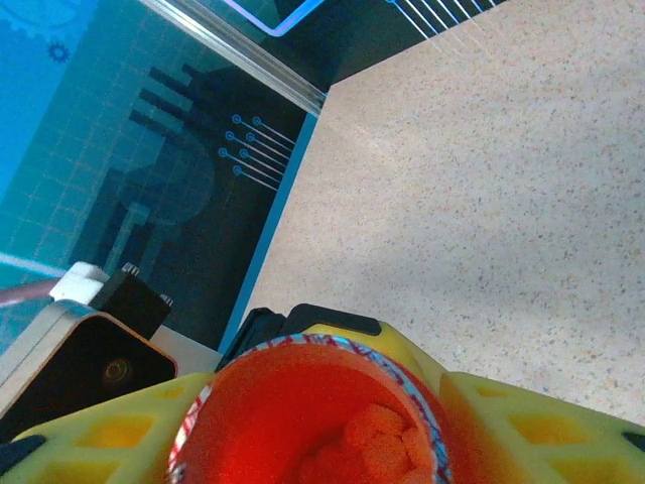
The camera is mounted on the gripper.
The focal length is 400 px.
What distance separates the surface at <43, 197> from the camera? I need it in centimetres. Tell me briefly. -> About 61.8 centimetres from the camera.
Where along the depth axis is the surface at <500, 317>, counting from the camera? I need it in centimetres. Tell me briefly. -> Close to 33.7 centimetres.
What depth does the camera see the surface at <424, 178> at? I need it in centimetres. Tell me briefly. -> Estimated at 47.6 centimetres.
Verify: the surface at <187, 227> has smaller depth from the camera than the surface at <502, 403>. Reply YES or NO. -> NO
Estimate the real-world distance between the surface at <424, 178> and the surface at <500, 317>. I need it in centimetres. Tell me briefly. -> Estimated: 20.1 centimetres.
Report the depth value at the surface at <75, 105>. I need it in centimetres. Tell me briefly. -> Close to 63.4 centimetres.
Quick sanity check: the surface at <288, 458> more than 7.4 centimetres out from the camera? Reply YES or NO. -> YES
